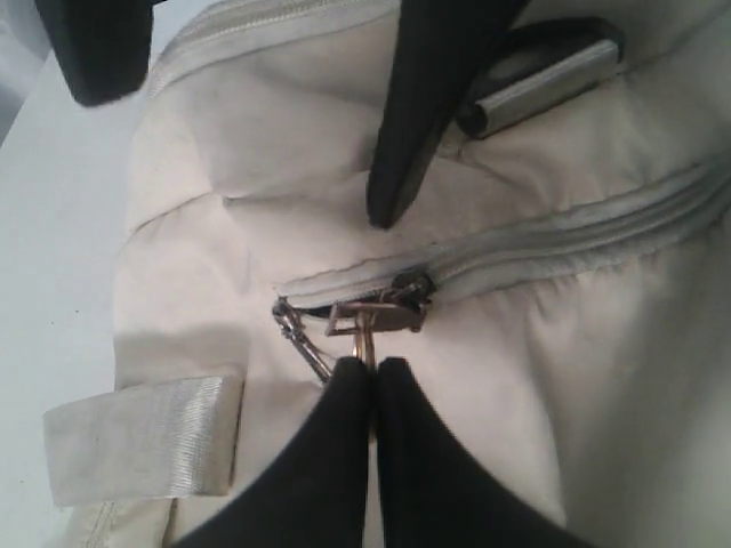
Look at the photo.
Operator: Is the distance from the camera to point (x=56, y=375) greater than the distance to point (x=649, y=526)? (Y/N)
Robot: Y.
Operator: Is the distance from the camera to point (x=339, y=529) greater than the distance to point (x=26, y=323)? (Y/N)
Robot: N.
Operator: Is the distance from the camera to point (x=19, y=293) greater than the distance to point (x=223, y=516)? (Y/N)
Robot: Y.
